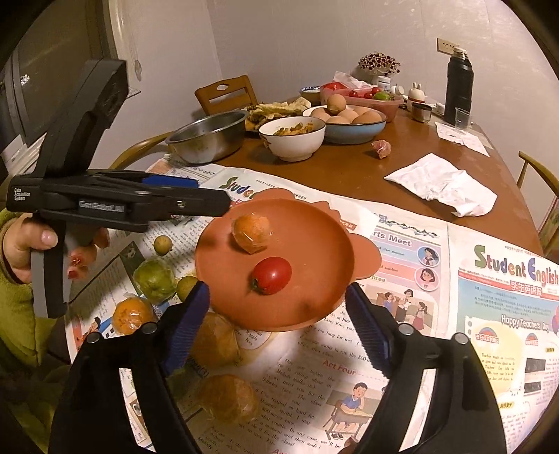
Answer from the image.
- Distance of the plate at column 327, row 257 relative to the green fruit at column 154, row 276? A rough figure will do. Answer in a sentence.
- Between the green fruit at column 154, row 276 and the plate at column 327, row 257, the distance is 16 centimeters.
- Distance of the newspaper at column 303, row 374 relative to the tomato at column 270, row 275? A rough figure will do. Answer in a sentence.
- Between the tomato at column 270, row 275 and the newspaper at column 303, row 374, the distance is 8 centimeters.
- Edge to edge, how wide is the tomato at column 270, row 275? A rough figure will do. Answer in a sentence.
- The real-world width of the tomato at column 270, row 275 is close to 3 centimeters.
